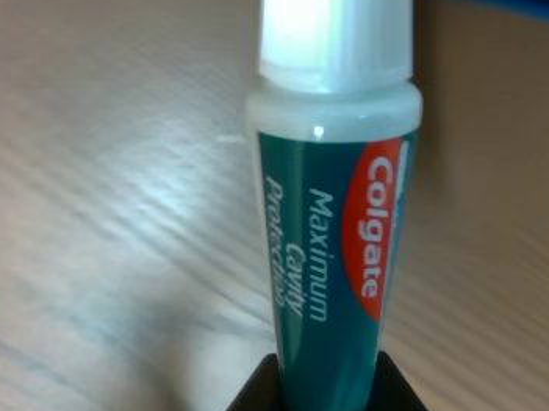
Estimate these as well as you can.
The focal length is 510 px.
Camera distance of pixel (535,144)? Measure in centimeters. It's roughly 18.0 cm from the lens.
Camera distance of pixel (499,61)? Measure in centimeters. It's roughly 17.0 cm from the lens.
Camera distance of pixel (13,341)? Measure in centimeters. It's roughly 22.5 cm from the lens.
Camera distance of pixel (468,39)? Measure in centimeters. It's roughly 16.8 cm from the lens.
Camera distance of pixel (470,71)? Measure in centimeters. It's roughly 17.2 cm from the lens.
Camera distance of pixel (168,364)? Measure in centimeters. It's roughly 22.6 cm from the lens.
